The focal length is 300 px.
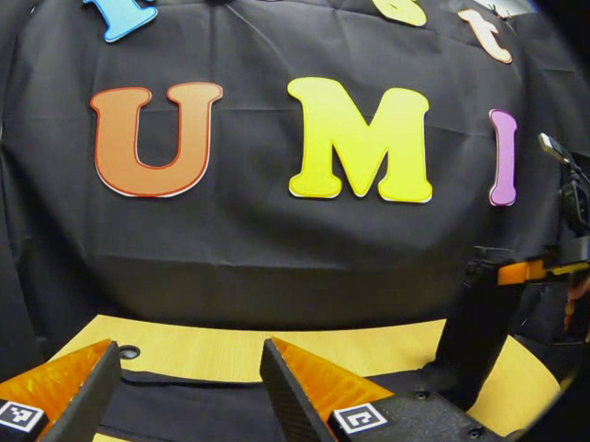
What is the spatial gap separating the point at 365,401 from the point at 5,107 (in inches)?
38.68

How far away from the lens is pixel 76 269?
0.600 meters

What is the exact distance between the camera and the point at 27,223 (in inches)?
21.13

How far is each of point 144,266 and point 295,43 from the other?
73.4 cm

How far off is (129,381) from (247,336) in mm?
310

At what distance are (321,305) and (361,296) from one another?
110mm

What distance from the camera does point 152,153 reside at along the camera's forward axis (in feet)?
1.983

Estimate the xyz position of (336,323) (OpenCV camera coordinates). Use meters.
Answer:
(0.122, 0.294, 0.723)

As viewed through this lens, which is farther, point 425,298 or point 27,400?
point 425,298

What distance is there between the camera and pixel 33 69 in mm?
473

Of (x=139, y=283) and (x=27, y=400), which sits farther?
(x=139, y=283)

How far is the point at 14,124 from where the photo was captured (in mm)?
475

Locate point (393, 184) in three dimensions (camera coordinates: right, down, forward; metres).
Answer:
(0.247, -0.098, 0.696)

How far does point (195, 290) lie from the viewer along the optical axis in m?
0.634

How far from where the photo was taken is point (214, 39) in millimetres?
604

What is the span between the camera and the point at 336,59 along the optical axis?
64.1cm

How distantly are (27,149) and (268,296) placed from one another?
75.8 cm

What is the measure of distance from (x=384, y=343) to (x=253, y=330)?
0.336 metres

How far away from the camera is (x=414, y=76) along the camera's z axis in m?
0.689

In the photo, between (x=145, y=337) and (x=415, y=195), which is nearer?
(x=145, y=337)

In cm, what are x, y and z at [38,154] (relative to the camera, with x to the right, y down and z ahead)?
(-63.0, -20.8, 51.6)
